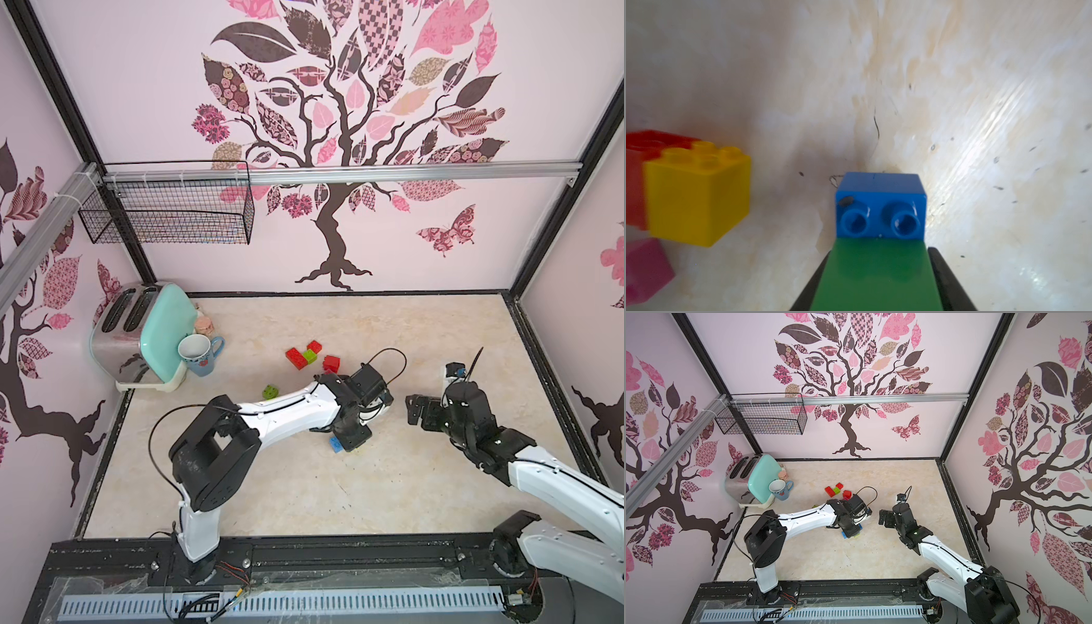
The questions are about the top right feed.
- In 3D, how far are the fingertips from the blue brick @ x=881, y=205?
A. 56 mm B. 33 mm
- B
